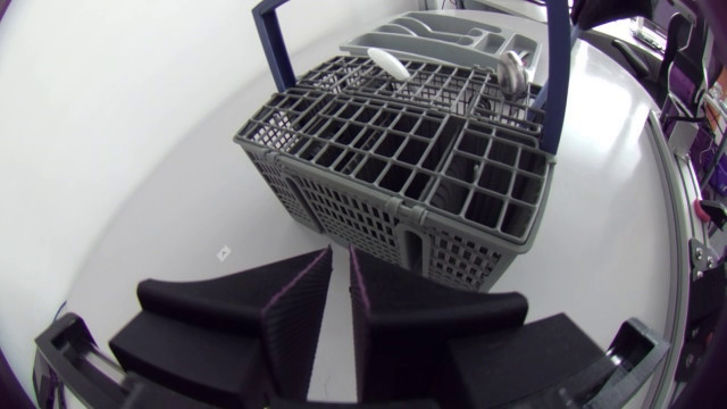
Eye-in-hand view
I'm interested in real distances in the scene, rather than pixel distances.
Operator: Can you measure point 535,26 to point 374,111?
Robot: ~81.1 centimeters
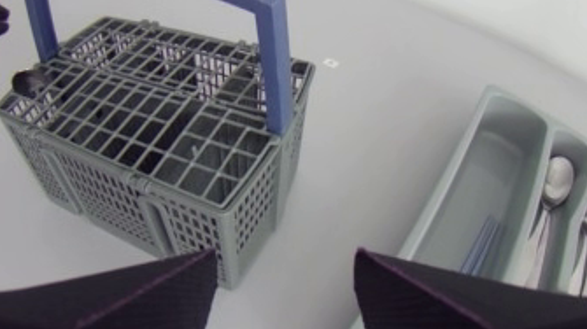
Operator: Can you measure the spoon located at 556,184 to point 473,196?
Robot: ~10.3 centimeters
